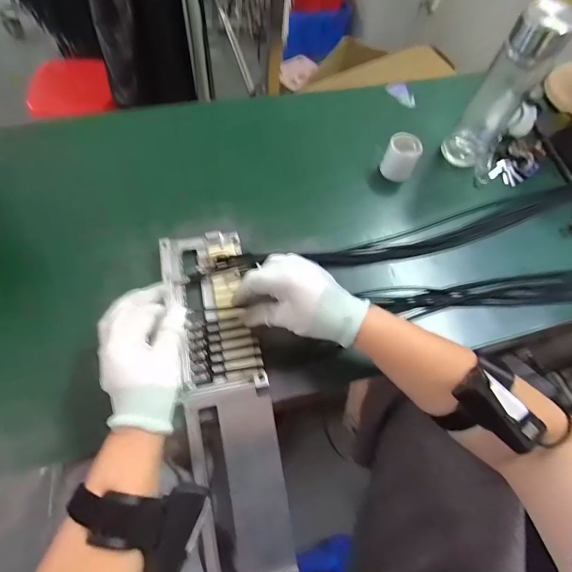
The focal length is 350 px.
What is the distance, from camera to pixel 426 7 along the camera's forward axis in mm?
1394

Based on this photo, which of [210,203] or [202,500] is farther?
[210,203]

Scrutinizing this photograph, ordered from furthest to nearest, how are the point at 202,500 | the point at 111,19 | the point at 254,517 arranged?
the point at 111,19 > the point at 254,517 > the point at 202,500

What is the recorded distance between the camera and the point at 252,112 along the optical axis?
649 mm

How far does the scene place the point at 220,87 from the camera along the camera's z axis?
6.482 ft

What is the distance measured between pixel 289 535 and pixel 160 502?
15.0 cm

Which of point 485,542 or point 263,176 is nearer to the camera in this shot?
point 485,542

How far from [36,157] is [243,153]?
0.34 meters

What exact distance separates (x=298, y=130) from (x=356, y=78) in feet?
3.39

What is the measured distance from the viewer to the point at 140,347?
0.33 m

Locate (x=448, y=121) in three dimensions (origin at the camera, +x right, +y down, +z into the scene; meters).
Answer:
(0.278, -0.284, 0.607)

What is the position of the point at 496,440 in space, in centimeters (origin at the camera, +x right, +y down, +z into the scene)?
(18.2, 13.3, 31.3)

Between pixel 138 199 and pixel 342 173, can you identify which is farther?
pixel 138 199

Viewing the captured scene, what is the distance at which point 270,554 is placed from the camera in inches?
14.38

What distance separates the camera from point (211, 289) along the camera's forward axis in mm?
427

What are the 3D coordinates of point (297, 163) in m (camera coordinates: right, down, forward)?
(0.020, -0.225, 0.644)

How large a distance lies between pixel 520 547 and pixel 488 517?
0.04 m

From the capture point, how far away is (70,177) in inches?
23.63

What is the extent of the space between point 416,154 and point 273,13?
0.73 metres

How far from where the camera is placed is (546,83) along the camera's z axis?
2.262 feet

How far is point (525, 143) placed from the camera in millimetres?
599

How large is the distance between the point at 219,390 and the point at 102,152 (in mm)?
510

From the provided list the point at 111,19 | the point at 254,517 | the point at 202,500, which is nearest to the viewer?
the point at 202,500
